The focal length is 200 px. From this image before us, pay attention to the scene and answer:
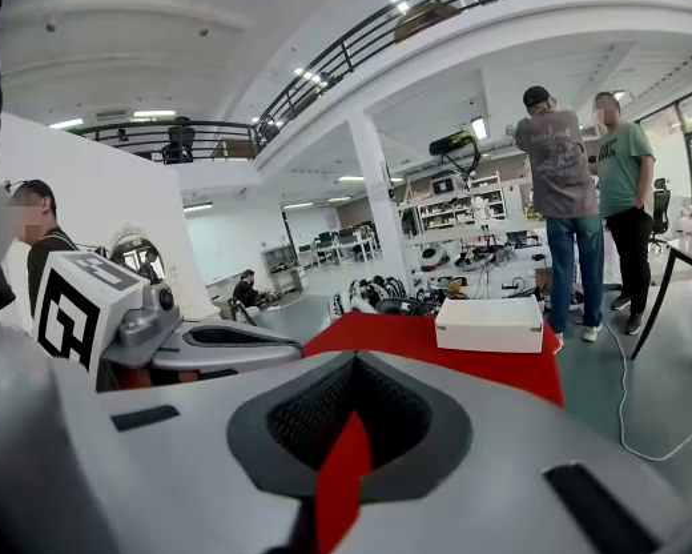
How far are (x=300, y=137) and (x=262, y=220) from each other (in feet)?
9.19

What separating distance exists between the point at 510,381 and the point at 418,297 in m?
1.81

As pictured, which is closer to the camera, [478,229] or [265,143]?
[478,229]

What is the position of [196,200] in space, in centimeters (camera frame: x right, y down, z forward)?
(-338.8, -162.8, 381.3)

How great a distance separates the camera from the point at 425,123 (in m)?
2.76

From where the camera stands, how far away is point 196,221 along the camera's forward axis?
12.539 feet

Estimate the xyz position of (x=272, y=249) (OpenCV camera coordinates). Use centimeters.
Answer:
(-187.3, -66.9, 496.2)

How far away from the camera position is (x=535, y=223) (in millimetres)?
1365

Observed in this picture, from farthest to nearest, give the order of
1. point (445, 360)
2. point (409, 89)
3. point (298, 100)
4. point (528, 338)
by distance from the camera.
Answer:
point (298, 100) → point (409, 89) → point (445, 360) → point (528, 338)

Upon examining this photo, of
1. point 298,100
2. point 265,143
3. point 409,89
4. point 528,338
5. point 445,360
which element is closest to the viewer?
point 528,338

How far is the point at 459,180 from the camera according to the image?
6.028ft

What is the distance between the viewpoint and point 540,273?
1.57 meters

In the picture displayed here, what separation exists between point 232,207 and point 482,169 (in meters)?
6.95

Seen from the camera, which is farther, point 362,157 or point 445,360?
point 362,157

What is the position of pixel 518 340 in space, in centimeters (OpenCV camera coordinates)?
(36.8, 14.7, 34.6)

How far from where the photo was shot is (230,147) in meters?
3.26

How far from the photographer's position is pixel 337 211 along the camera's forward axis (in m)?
6.18

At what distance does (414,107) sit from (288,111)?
7.056 feet

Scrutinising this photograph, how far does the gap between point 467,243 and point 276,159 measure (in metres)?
4.23

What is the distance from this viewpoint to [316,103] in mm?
2030

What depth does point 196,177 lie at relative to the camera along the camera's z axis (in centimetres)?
283.6

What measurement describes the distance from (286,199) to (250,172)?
1.91 m

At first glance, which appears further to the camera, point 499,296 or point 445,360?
point 499,296
